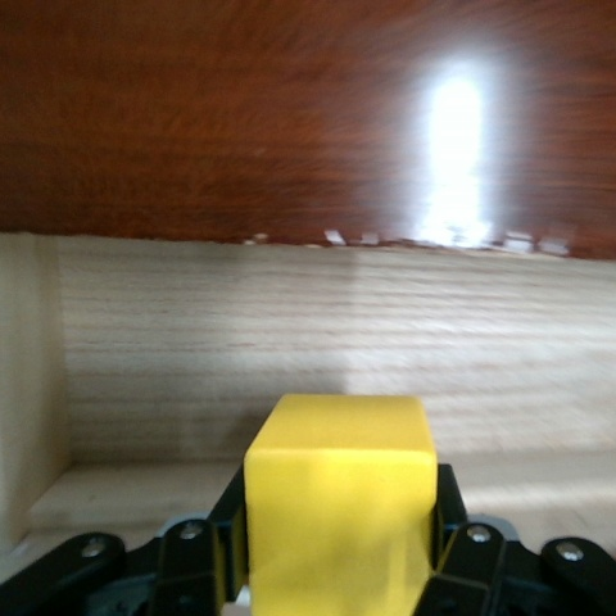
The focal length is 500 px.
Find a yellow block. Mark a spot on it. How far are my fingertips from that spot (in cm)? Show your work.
Where the fingertips would meet: at (350, 490), depth: about 16.4 cm
Yellow block: at (338, 467), depth: about 12.6 cm
Ahead = object depth - fingertip depth = 12.6 - 16.4 = -3.8 cm
Right of the fingertips: about -0.1 cm
Down from the fingertips: about -2.0 cm
Total distance = sqrt(ahead^2 + right^2 + down^2) = sqrt((-3.8)^2 + (-0.1)^2 + (-2.0)^2) = 4.3 cm
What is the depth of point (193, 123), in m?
0.13
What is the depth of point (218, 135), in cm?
13.1
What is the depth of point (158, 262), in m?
0.21
